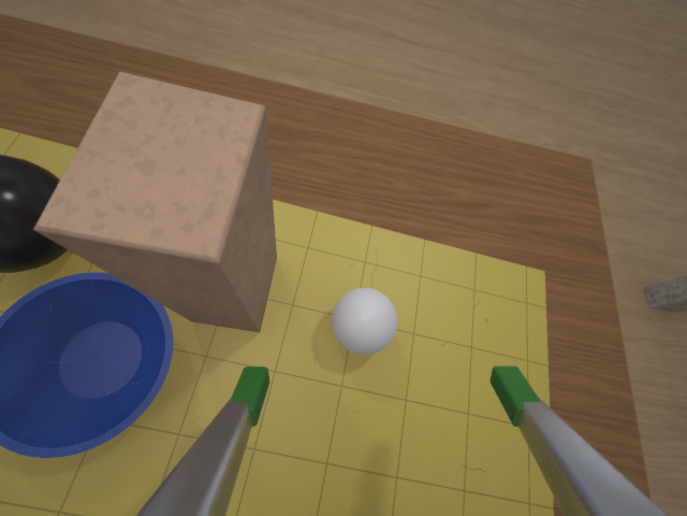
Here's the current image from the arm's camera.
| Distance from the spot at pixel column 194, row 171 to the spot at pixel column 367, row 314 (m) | 0.11 |
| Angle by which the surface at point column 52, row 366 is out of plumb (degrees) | 48 |
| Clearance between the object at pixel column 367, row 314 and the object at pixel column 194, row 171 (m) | 0.04 |
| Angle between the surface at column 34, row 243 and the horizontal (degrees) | 76 |
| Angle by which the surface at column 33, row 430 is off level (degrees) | 52 |
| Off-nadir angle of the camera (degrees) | 22 |
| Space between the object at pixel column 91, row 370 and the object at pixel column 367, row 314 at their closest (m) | 0.08 |
